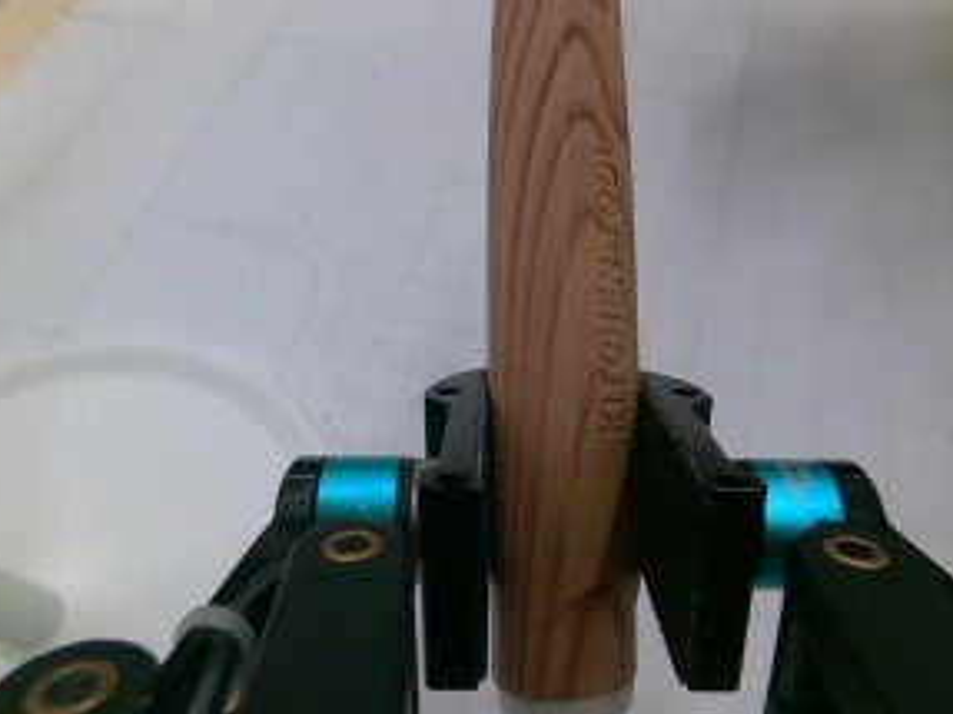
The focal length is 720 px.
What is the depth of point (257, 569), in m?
0.074
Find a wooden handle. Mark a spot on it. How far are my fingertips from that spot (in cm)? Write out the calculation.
Where the fingertips would meet: pixel (553, 446), depth ≈ 11.4 cm
Wooden handle: pixel (562, 360), depth ≈ 9.2 cm
Forward = object depth - fingertip depth = 9.2 - 11.4 = -2.2 cm
Right of the fingertips ≈ -0.1 cm
Down from the fingertips ≈ -1.2 cm
Total distance = √(forward² + right² + down²) = √((-2.2)² + (-0.1)² + (-1.2)²) = 2.5 cm
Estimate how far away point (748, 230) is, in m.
0.306
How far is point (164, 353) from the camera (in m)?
0.275
